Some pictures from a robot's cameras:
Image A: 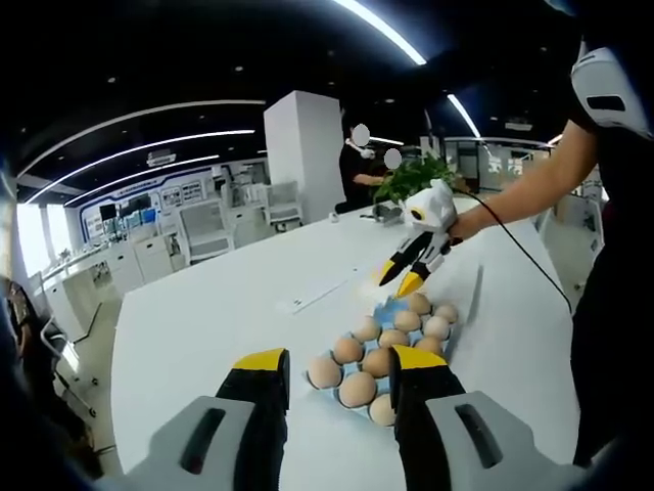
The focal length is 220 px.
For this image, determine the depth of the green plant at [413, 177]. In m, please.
0.814
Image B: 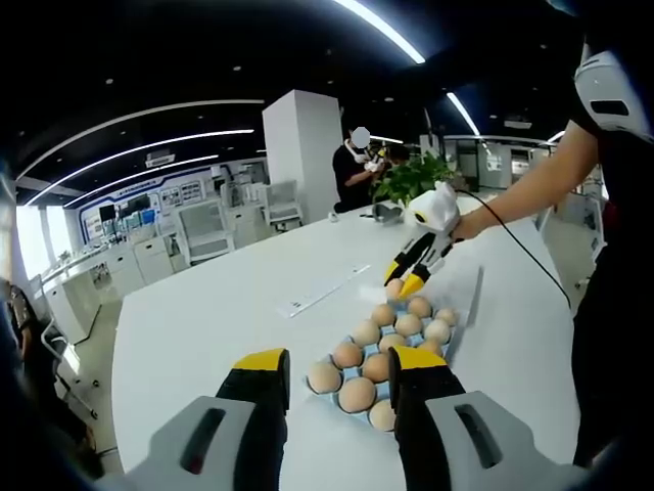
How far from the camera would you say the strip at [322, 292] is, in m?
0.508
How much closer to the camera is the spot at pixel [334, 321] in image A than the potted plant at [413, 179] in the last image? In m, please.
0.416
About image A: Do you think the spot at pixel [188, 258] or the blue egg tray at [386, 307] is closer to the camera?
blue egg tray at [386, 307]
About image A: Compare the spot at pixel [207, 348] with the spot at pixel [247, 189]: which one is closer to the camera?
spot at pixel [207, 348]
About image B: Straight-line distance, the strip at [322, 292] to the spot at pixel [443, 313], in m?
0.288
